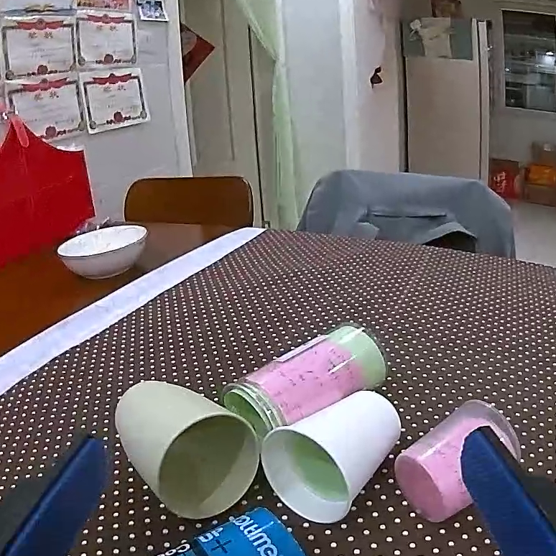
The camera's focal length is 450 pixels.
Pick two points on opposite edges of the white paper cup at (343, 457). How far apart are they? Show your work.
Physical size ≈ 10.0 cm
Opposite edges: (274, 490), (400, 432)
Size in the image = √((400 − 274)² + (490 − 432)²) = 139 px
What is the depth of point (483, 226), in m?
0.896
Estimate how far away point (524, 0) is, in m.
3.296
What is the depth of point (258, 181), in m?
2.520
